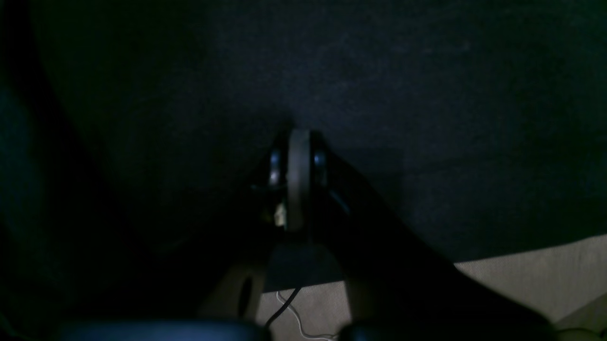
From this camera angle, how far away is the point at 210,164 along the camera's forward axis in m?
0.141

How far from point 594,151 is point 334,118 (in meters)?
0.125

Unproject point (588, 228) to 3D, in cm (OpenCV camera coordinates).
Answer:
(14.8, 3.0, 13.3)

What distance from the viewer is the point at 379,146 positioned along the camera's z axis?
130mm

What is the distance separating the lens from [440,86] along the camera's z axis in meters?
0.120

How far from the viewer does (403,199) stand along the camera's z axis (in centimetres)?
13.7

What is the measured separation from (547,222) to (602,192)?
0.094 ft

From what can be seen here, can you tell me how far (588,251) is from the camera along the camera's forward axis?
0.449 ft

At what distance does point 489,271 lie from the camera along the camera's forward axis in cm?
14.5

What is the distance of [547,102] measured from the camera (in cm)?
11.8

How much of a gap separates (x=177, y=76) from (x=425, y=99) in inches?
4.78

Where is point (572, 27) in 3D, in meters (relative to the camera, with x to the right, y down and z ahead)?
(0.114, -0.061, 0.108)

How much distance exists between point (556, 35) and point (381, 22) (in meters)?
0.075

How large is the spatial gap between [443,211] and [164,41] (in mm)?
165

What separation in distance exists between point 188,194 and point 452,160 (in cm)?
14.1

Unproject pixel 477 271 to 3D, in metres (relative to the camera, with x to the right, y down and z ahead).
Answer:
(0.098, 0.057, 0.146)

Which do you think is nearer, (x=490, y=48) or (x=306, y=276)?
(x=490, y=48)

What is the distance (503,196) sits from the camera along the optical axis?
5.20 inches

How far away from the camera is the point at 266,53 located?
122 mm
